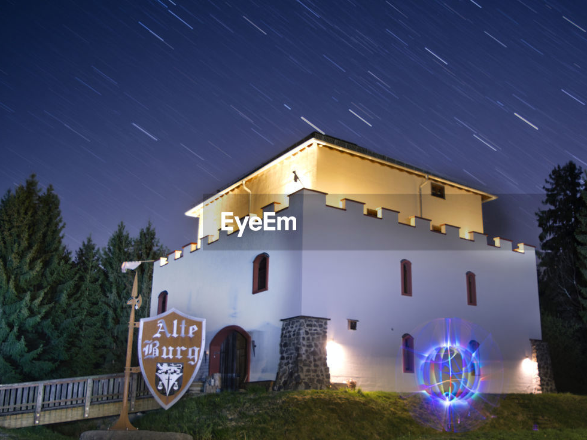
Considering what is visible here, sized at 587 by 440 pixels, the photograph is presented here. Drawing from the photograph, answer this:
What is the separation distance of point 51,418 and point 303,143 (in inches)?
514

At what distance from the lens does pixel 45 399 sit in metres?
16.9

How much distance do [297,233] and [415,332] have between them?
18.7ft

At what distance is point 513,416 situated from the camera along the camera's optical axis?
18251mm

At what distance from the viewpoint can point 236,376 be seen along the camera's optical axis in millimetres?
20658

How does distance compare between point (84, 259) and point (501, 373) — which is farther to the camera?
point (84, 259)

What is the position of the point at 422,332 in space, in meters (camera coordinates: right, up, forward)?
(4.68, -4.06, 21.47)

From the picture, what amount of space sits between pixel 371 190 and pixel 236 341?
27.2ft

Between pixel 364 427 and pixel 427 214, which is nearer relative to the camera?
pixel 364 427

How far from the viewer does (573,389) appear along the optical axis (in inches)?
1194

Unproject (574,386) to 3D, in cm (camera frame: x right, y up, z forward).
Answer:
(1457, -864, 3045)

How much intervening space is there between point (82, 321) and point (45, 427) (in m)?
13.7

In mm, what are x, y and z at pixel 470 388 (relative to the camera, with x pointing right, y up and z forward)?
(6383, -6112, 21396)

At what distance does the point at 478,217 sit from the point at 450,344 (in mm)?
8181

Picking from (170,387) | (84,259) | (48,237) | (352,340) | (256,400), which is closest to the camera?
(170,387)

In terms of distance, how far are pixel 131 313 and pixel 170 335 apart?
1.12m

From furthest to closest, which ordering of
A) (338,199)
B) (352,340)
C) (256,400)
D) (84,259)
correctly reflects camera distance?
(84,259) → (338,199) → (352,340) → (256,400)

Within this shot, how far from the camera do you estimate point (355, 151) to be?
24348mm

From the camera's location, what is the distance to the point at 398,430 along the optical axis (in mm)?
15114

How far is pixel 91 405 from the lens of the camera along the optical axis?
17.7m

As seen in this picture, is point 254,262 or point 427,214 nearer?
point 254,262

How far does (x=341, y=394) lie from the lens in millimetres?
17254

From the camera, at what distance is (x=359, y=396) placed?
686 inches
